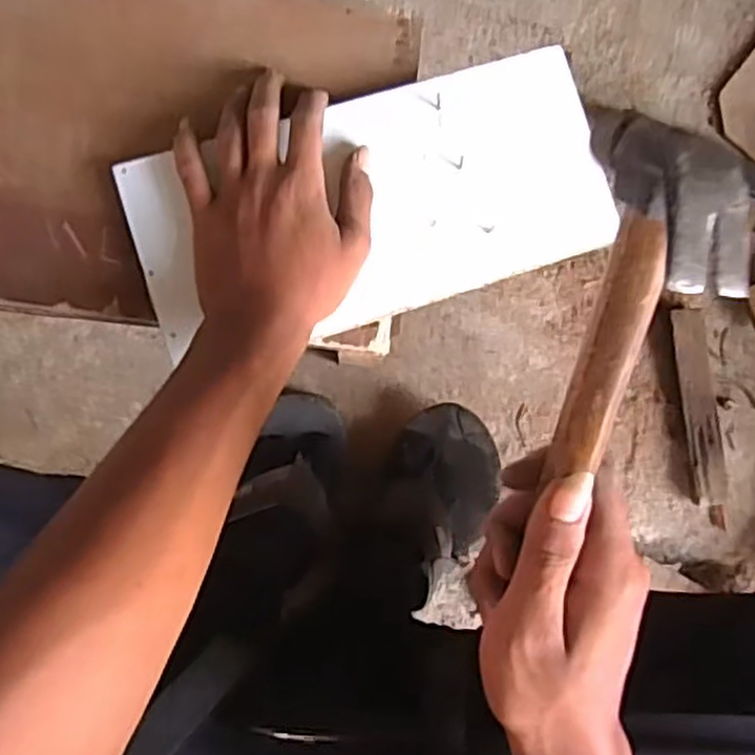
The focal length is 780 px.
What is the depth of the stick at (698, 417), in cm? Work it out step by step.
Edges: (684, 305), (716, 527)
Actual size ≈ 20.8 cm
Size in pixels = √((716 − 684)² + (527 − 305)²) = 224 px
Depth = focal length × actual size / size in pixels = 780 × 20.8 / 224 = 72.4 cm
